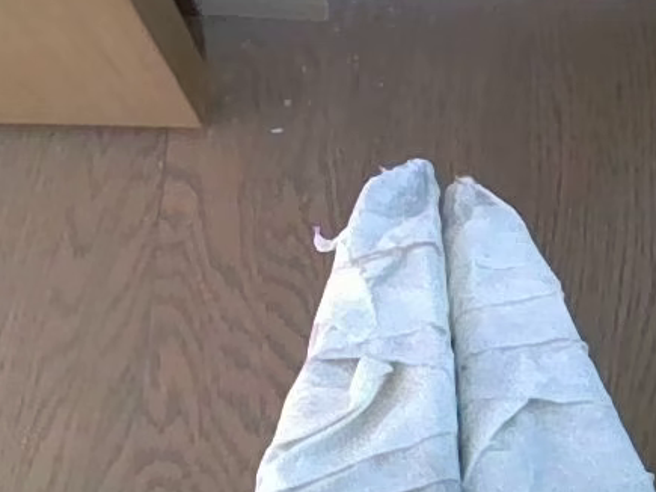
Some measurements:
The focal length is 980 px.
(1) Estimate depth: the point at (35, 201).
a. 73 cm
b. 26 cm
c. 44 cm
Solution: a
(2) How far is the point at (246, 147) from where the picture was taken?
a. 196 cm
b. 120 cm
c. 73 cm
Solution: c
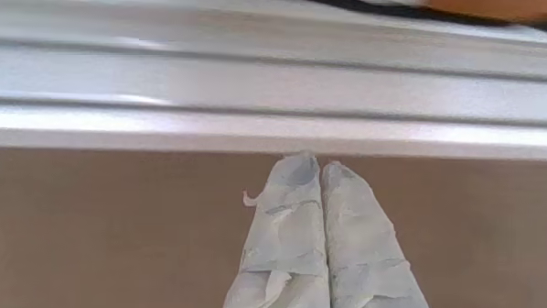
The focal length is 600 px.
(3) Estimate depth: the point at (544, 82).
a. 248 cm
b. 30 cm
c. 60 cm
d. 122 cm
Solution: c
(4) How far is the point at (188, 216) from where the picture was taken?
a. 56 cm
b. 110 cm
Solution: a
